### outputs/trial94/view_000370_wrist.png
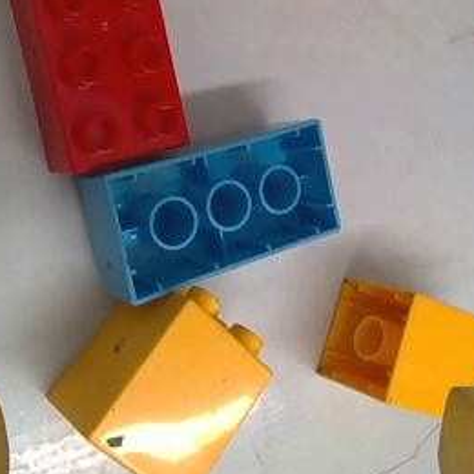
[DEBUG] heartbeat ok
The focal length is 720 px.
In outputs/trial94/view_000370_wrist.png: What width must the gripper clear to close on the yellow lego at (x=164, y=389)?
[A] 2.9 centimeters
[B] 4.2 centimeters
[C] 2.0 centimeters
B

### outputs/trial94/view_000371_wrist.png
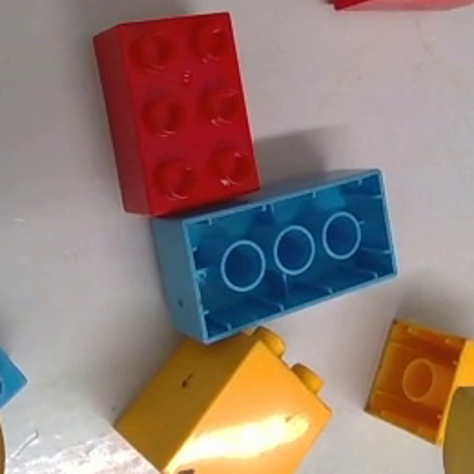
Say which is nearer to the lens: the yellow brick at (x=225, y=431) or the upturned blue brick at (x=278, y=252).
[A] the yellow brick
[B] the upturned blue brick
A

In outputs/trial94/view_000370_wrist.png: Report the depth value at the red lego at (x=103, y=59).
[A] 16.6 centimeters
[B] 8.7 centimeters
A

